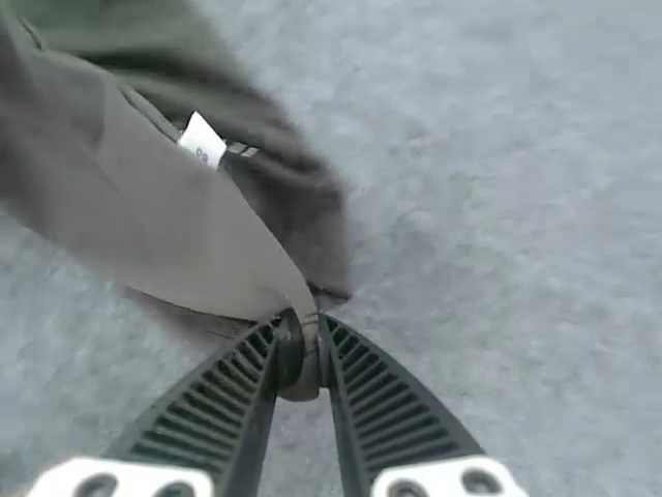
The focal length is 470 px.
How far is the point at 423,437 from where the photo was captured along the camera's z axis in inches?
3.41

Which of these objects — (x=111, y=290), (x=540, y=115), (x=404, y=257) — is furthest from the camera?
(x=540, y=115)

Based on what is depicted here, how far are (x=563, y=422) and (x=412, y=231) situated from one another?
0.18 metres

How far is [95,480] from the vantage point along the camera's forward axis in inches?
2.76

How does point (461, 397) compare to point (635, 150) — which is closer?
point (461, 397)

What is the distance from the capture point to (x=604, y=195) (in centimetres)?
36.8

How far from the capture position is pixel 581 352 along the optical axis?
349 mm

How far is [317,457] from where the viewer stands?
11.29 inches

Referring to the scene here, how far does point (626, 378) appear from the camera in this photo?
14.15 inches

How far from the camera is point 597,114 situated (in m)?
0.37

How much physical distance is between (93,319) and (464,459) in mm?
236

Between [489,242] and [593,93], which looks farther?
[593,93]

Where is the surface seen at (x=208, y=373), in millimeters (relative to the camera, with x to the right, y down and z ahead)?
(-29, 27, 103)

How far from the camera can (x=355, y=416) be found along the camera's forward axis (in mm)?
93

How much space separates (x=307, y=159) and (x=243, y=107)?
4.9 cm

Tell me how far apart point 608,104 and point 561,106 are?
0.159 ft

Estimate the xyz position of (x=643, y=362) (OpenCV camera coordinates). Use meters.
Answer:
(0.237, 0.089, 0.366)

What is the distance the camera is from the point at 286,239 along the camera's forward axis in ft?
0.95

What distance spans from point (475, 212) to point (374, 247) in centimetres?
8.1

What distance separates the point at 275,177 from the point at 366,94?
0.10 m

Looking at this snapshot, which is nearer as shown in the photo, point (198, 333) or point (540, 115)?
point (198, 333)

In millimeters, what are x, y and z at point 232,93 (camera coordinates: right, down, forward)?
(-63, -89, 269)

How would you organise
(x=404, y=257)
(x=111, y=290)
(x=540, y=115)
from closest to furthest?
1. (x=111, y=290)
2. (x=404, y=257)
3. (x=540, y=115)
